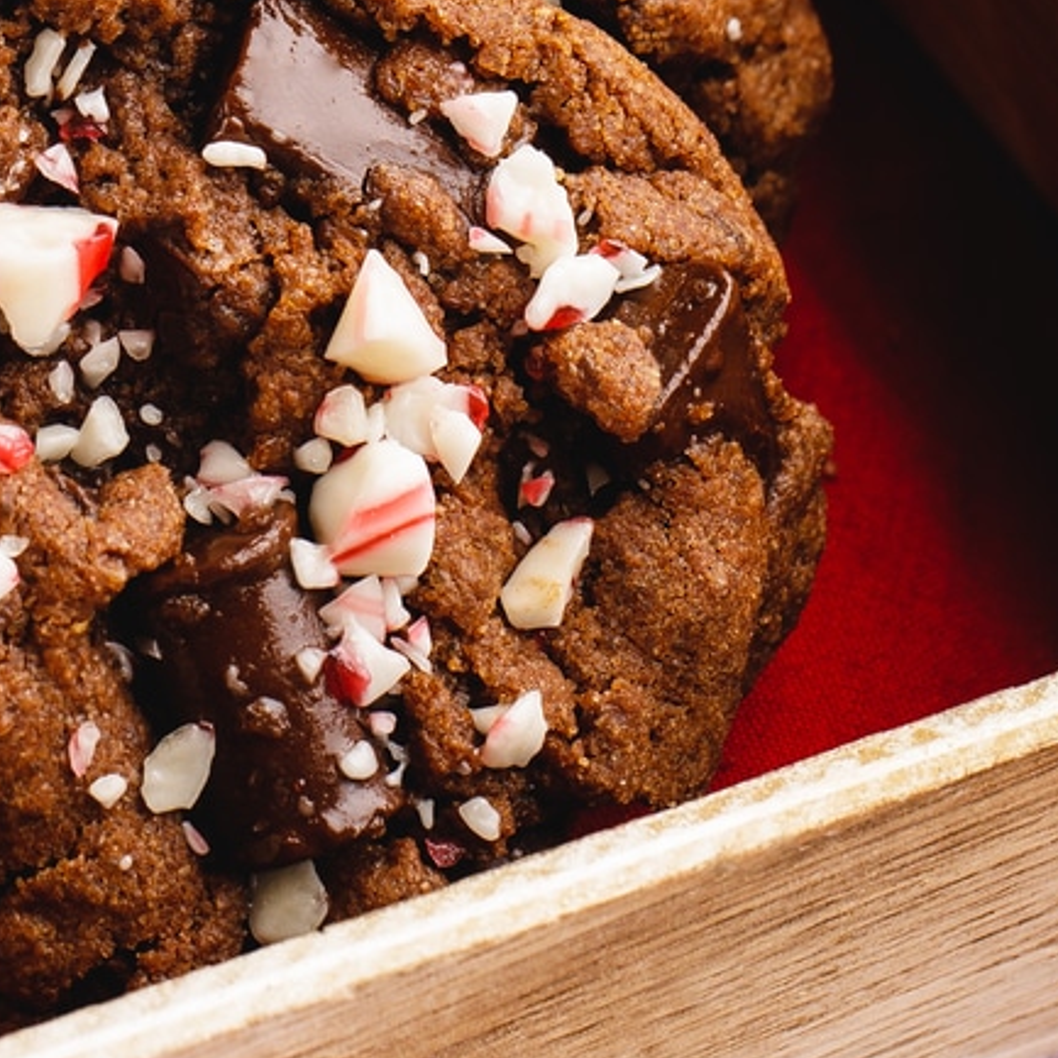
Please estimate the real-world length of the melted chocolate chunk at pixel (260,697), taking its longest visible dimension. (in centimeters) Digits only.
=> 2.4
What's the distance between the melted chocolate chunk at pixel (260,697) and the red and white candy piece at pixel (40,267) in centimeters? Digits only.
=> 3.3
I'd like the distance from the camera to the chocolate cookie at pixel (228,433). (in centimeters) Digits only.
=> 27.6
